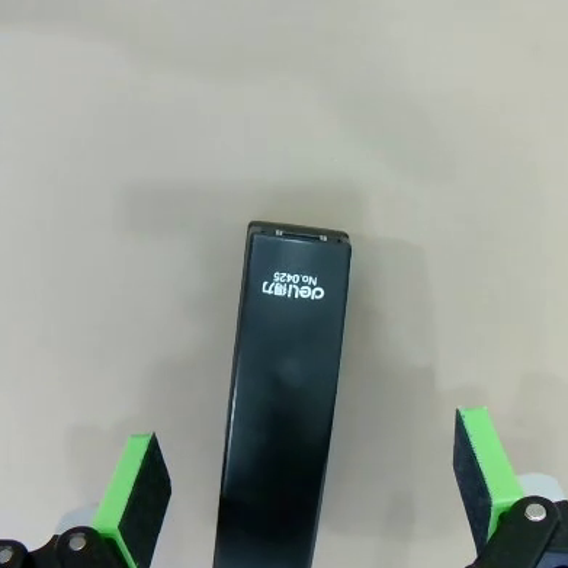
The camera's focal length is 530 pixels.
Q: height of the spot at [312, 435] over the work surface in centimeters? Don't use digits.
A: Five centimetres.
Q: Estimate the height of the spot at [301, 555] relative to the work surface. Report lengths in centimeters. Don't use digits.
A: Five centimetres.
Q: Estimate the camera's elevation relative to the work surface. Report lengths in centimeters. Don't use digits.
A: Seventeen centimetres.
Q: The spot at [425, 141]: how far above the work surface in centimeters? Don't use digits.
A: Zero centimetres.
